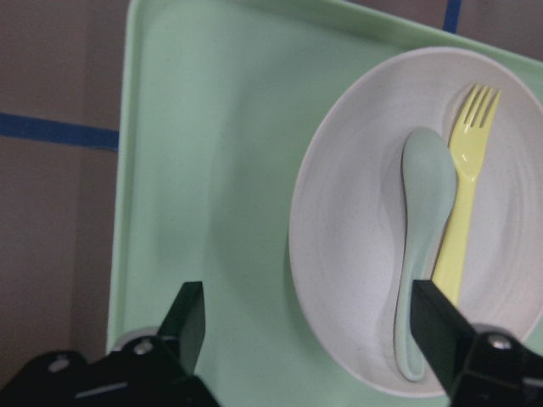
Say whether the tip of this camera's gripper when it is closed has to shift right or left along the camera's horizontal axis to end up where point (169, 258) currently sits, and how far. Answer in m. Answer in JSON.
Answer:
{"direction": "left", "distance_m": 0.065}

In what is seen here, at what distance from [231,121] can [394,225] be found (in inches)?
4.41

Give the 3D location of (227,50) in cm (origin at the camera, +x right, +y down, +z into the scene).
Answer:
(-2.5, -7.5, 19.5)

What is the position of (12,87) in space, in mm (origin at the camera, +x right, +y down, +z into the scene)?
(-114, -49, 169)

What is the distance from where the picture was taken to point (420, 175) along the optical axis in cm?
22.1

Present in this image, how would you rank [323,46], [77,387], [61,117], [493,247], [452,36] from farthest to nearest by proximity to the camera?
1. [493,247]
2. [452,36]
3. [323,46]
4. [61,117]
5. [77,387]

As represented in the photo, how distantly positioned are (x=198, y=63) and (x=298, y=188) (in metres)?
0.078

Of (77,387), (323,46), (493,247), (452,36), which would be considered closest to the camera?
(77,387)

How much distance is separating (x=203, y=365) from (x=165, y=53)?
0.509ft

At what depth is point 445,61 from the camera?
21.3cm

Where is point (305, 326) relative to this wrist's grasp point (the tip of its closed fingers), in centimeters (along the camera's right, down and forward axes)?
(0.3, 3.1, 6.3)

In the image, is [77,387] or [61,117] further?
[61,117]

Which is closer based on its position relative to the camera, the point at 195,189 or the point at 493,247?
the point at 195,189

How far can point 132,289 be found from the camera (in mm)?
189

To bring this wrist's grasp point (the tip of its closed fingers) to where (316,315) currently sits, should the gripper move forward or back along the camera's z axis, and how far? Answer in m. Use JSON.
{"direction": "forward", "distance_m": 0.054}

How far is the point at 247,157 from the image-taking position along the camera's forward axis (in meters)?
0.203

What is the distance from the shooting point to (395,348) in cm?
24.2

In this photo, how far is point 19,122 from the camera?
17.0 cm

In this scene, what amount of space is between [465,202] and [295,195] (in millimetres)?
114

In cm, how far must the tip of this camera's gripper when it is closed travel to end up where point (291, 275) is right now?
5.4

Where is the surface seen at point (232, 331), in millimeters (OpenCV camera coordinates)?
(-24, 68, 208)

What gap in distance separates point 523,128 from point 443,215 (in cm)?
8.0

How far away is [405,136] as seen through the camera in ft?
0.751

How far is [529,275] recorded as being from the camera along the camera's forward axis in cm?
26.9

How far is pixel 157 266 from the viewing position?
192 mm

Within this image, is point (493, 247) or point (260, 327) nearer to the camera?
point (260, 327)

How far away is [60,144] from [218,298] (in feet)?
0.340
